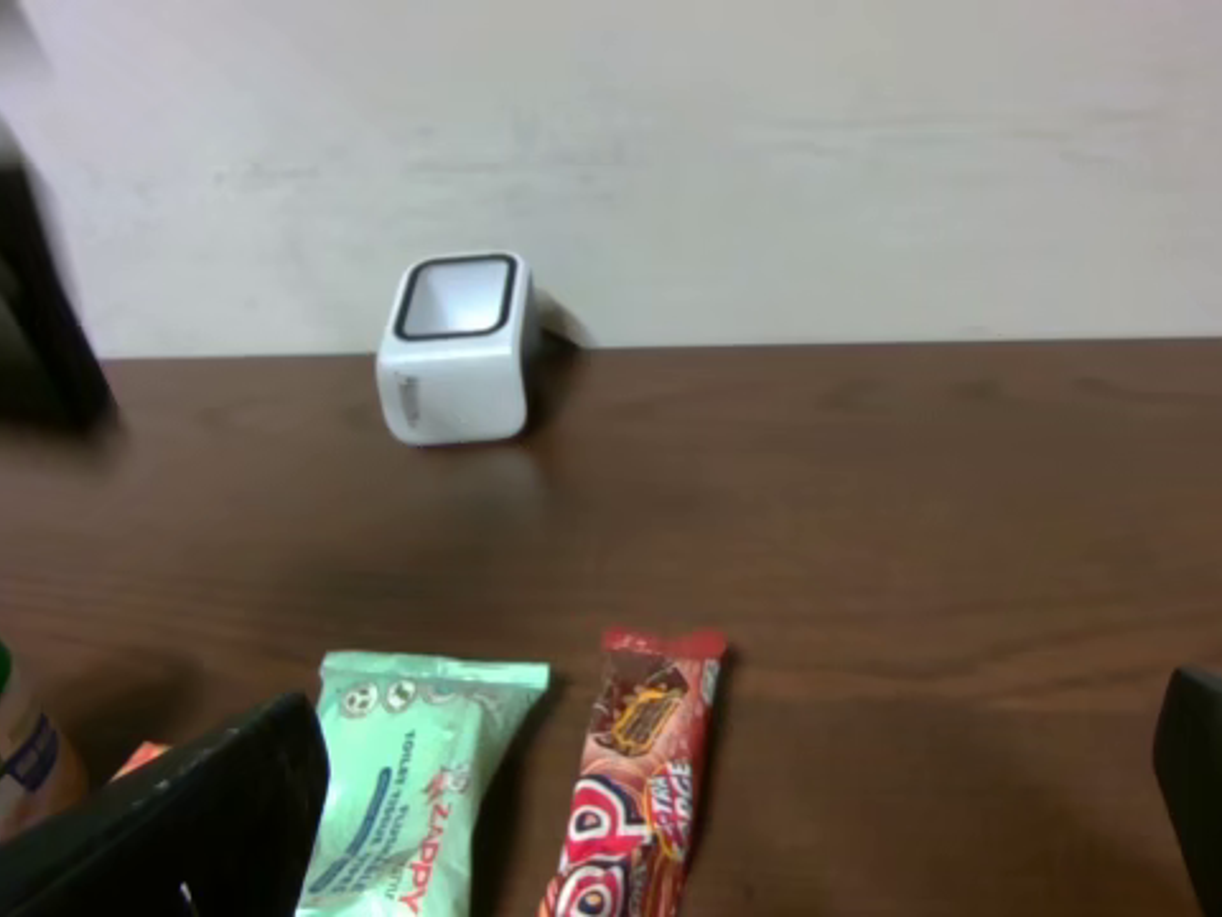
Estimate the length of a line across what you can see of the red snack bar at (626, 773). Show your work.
True size ≈ 4.1 cm
Endpoints: (581, 763), (703, 792)
Size in the image = √((703 - 581)² + (792 - 763)²) = 125 px
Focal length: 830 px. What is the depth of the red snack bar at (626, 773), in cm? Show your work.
Depth = focal length · true size / size in the image = 830 · 4.1 / 125 = 27.2 cm
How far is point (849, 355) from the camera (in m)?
0.569
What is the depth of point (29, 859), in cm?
6.1
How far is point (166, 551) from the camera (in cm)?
43.2
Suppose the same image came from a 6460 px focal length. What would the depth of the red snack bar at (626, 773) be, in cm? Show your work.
Depth = focal length · true size / size in the image = 6460 · 4.1 / 125 = 211.9 cm
